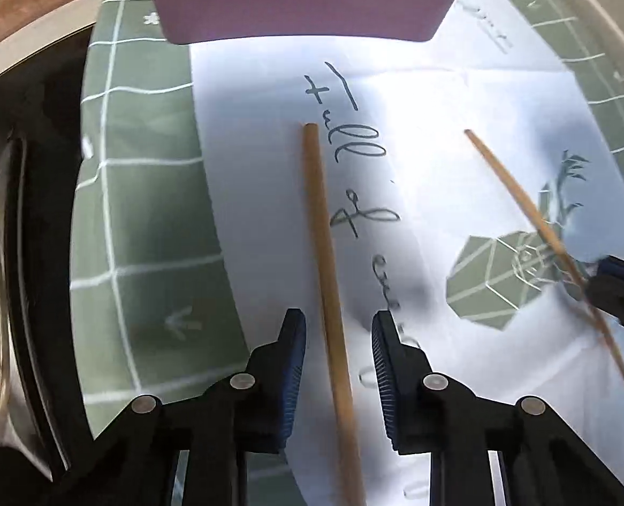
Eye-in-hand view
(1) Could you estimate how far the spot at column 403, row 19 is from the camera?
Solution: 158 mm
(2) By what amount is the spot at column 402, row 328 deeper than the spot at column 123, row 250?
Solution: 20 mm
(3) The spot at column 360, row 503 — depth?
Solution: 112 mm
